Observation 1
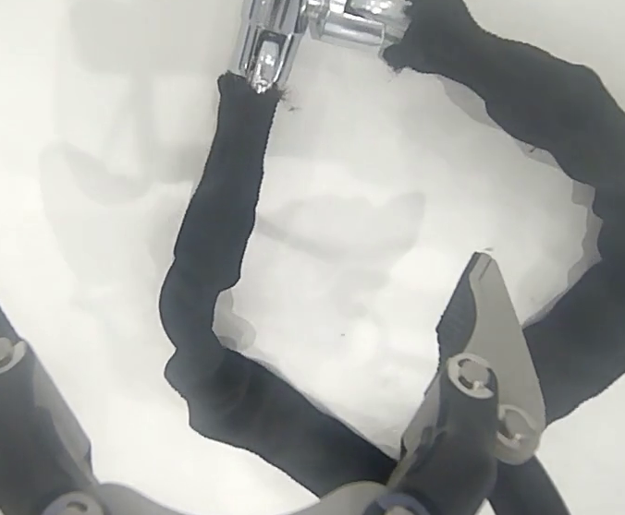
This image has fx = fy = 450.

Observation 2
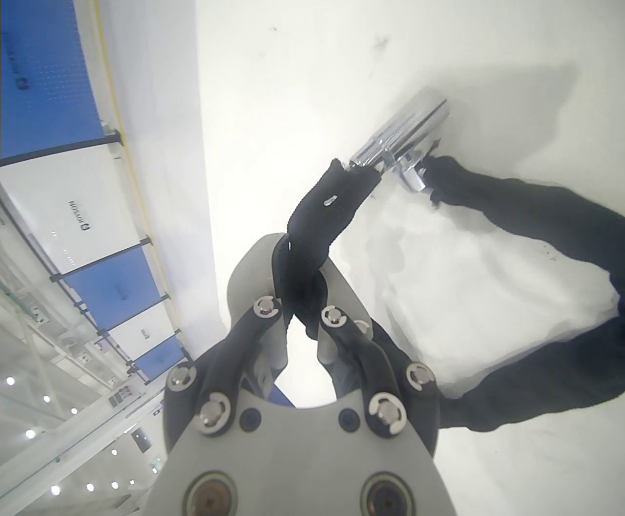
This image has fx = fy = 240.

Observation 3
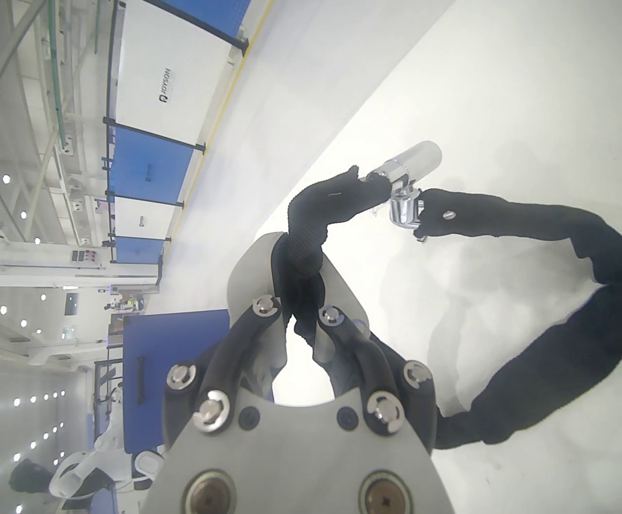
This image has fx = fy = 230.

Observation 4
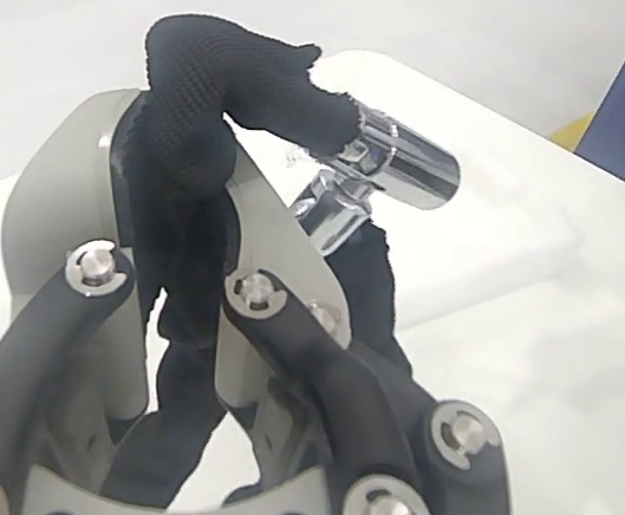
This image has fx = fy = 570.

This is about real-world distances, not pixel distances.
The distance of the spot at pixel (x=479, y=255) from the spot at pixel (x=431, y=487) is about 17.5 inches.
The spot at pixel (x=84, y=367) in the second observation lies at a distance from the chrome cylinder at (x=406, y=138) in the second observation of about 253.7 inches.
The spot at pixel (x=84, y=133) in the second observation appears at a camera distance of 84.9 inches.
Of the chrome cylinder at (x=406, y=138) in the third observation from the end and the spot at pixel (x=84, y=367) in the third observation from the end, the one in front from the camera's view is the chrome cylinder at (x=406, y=138) in the third observation from the end.
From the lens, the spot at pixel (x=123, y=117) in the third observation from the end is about 84.2 inches away.
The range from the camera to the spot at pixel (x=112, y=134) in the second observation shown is 92.8 inches.
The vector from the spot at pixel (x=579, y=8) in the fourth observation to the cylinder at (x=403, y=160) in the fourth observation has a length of 118.2 inches.
